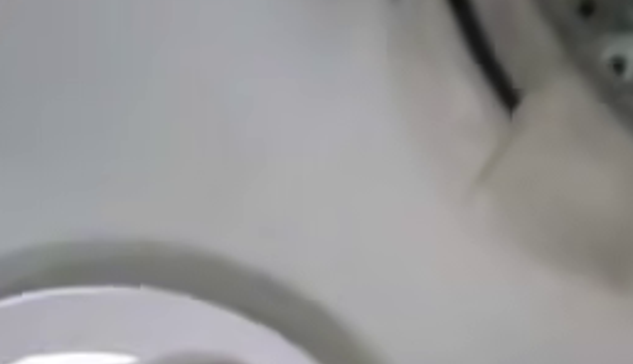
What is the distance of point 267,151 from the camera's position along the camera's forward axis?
43.9 cm

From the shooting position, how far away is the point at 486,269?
0.437 meters

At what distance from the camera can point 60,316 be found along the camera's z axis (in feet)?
1.301

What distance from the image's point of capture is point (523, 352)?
16.97 inches

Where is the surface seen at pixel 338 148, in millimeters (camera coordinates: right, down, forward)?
(13, -17, 442)

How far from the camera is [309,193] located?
43.7cm

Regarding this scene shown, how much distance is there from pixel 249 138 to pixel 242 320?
9.9 cm

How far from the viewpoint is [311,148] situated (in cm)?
44.1

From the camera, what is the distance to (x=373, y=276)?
1.417 feet

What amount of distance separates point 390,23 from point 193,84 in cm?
11.2

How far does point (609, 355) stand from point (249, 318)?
204 mm

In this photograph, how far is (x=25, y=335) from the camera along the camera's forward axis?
39.6 cm

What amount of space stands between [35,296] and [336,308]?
0.146 m

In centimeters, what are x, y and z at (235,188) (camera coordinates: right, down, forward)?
(-4.1, 0.4, 43.4)

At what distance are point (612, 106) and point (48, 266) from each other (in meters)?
0.294

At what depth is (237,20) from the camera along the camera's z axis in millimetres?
450

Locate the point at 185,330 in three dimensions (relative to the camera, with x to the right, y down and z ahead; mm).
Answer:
(-63, 73, 400)

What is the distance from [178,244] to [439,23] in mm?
187
